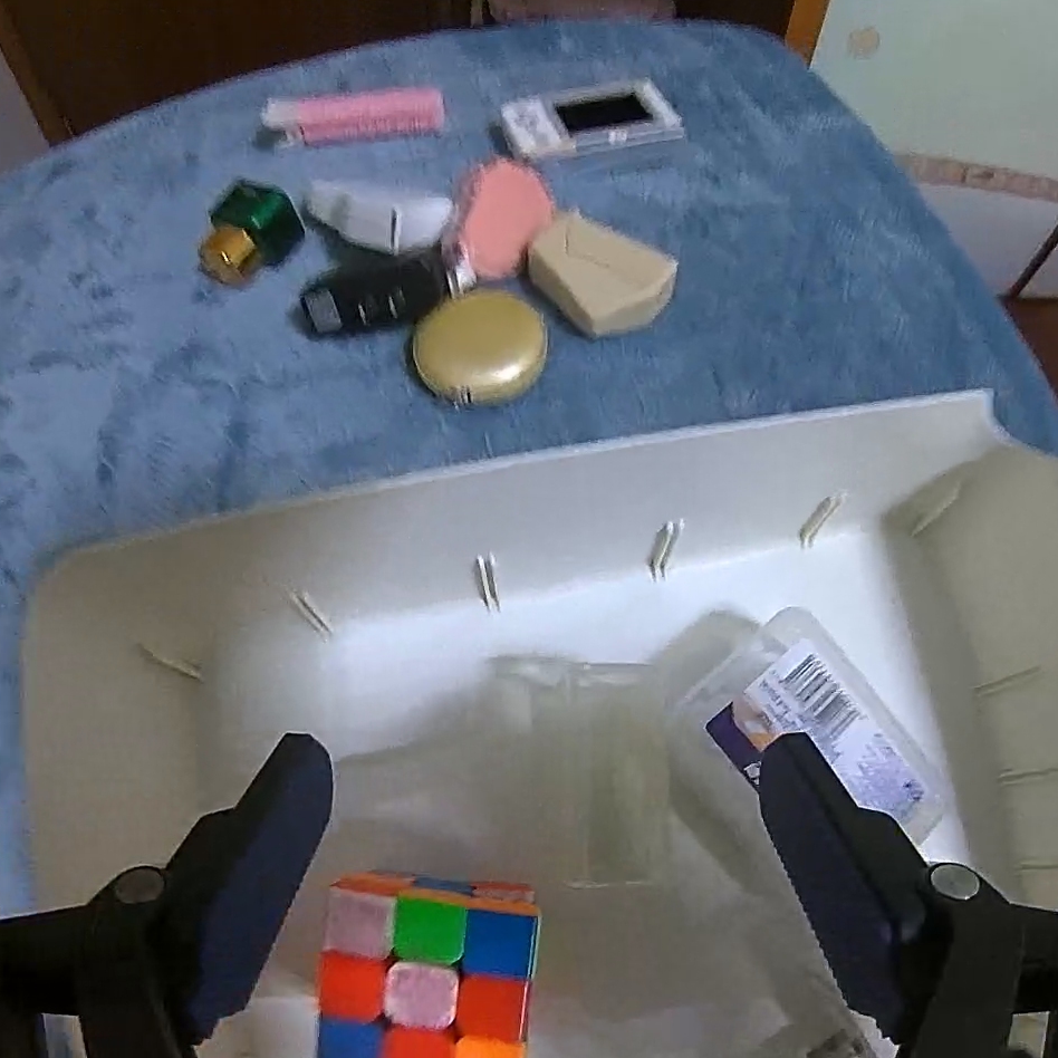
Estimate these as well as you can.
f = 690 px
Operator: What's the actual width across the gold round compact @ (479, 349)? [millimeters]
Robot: about 55 mm
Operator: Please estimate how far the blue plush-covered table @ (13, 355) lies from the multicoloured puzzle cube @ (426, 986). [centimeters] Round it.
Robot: about 36 cm
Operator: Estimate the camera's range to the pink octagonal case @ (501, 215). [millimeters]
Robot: about 267 mm
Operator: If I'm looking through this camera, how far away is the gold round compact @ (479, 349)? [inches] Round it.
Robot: about 10 in
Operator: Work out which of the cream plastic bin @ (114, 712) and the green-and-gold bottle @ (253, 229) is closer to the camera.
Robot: the cream plastic bin
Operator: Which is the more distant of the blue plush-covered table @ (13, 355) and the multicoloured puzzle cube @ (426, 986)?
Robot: the blue plush-covered table
